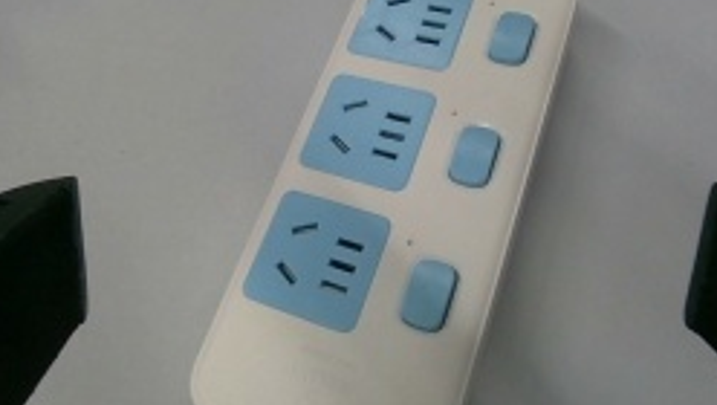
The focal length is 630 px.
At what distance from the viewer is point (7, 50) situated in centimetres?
27.4

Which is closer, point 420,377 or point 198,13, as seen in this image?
point 420,377

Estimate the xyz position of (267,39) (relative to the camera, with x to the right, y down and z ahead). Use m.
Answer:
(-0.037, -0.066, 0.248)

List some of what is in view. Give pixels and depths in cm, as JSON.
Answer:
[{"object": "power strip", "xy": [388, 206], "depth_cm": 18.1}]

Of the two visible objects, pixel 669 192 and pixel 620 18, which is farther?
pixel 620 18

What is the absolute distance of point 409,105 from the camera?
0.627 ft

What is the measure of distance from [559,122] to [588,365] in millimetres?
78

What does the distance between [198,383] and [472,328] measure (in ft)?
0.244

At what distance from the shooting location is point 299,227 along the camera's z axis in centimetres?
18.3

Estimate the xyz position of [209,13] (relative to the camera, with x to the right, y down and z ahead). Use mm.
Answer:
(-64, -81, 259)

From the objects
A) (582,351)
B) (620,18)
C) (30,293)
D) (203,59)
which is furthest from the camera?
(203,59)

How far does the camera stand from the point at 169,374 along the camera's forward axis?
0.670 feet

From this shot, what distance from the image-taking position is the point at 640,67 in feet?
0.705

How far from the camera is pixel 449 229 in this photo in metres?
0.175

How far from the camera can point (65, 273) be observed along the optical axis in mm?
86

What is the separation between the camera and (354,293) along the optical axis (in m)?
0.173

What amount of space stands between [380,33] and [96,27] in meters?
0.142

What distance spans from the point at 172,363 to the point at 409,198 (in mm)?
95
